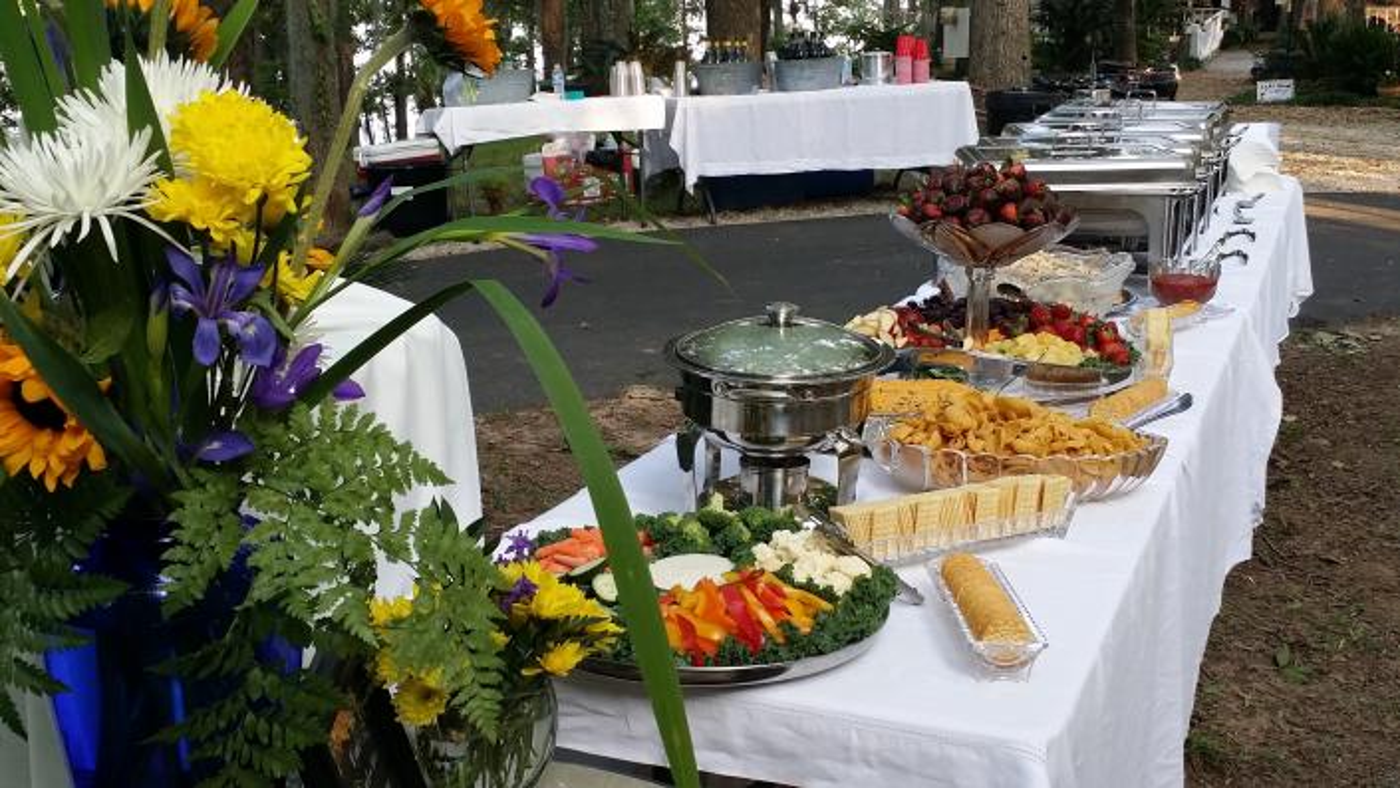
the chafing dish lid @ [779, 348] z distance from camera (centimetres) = 297
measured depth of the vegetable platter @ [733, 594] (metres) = 2.53
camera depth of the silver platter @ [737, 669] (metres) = 2.47
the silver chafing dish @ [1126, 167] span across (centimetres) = 29
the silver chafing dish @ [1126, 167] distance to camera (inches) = 176
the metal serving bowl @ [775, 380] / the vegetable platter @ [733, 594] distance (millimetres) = 415
